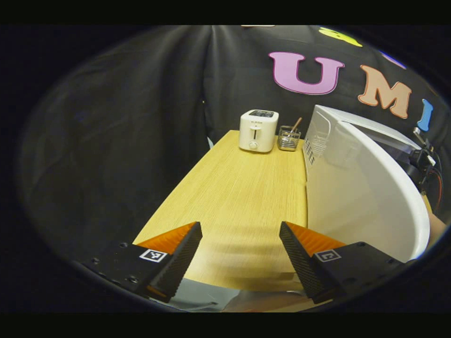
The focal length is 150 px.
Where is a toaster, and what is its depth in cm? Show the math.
Pixel: (259, 131)
Endpoints: (239, 129), (275, 133)
Span in the image = √((275 - 239)² + (133 - 129)²) = 36 px
True span ≈ 12.1 cm
Distance from the camera = focal length × true span / span in the image = 150 × 12.1 / 36 = 50.4 cm
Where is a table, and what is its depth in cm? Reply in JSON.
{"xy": [232, 187], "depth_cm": 38.6}
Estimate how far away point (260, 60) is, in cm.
46.0
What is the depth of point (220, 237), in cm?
26.5
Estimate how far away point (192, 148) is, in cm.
68.3
